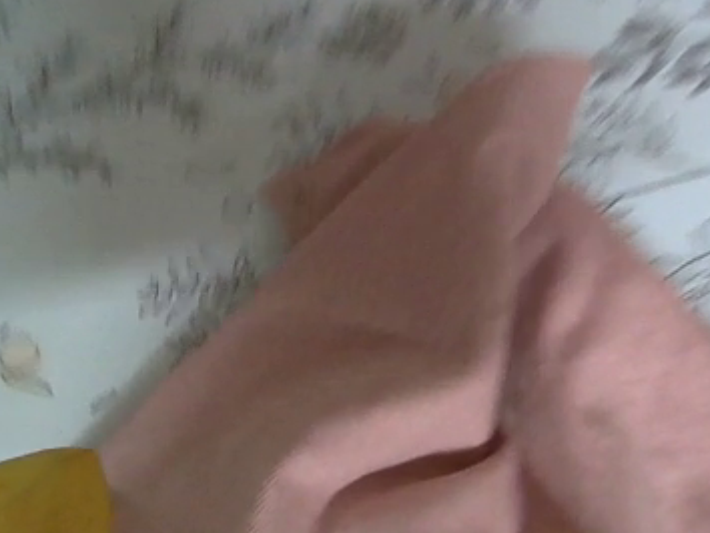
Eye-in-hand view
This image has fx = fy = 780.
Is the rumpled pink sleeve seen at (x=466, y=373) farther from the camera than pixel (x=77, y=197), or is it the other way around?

pixel (x=77, y=197)

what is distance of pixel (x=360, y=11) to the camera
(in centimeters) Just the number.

20.1

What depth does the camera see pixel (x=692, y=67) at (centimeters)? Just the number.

20.6

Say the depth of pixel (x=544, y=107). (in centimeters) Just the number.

16.1

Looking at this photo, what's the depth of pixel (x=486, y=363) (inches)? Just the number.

5.9

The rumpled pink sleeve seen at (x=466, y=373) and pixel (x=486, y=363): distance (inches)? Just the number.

0.2

